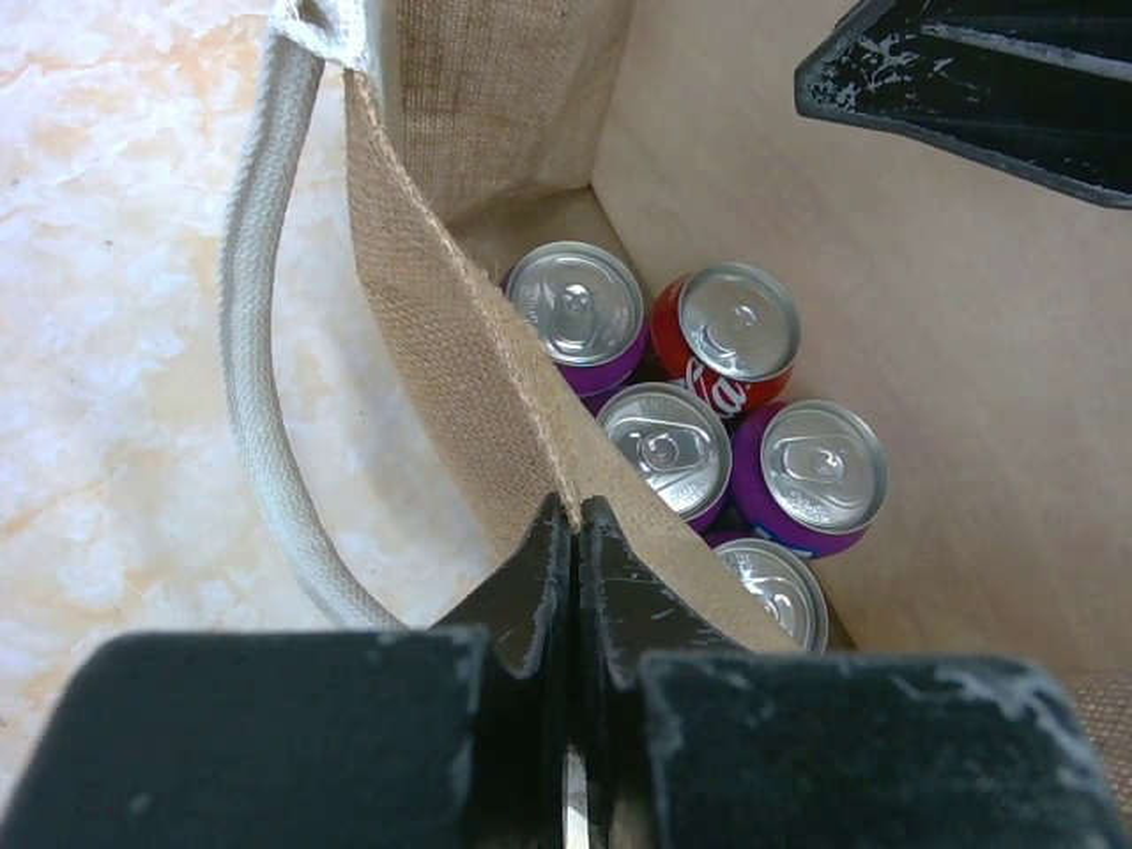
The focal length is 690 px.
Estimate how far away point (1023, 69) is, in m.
0.13
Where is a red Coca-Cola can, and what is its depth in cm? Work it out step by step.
Position in the image: (726, 331)
Edges: (665, 288), (788, 377)
Size in pixels = √((788 − 665)² + (377 − 288)²) = 152 px
Real size ≈ 6.2 cm
Distance = focal length × real size / size in pixels = 690 × 6.2 / 152 = 28.1 cm
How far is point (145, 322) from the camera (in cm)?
34.5
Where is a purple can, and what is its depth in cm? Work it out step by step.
Position in the image: (575, 292)
Edges: (542, 246), (631, 372)
Size in pixels = √((631 − 542)² + (372 − 246)²) = 154 px
Real size ≈ 6.0 cm
Distance = focal length × real size / size in pixels = 690 × 6.0 / 154 = 26.9 cm
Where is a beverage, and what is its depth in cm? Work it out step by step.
Position in the image: (665, 432)
Edges: (623, 391), (725, 492)
Size in pixels = √((725 − 623)² + (492 − 391)²) = 144 px
Real size ≈ 5.2 cm
Distance = focal length × real size / size in pixels = 690 × 5.2 / 144 = 24.9 cm
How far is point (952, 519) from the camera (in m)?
0.27
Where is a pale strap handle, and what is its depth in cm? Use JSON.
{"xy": [289, 75], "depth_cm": 12.7}
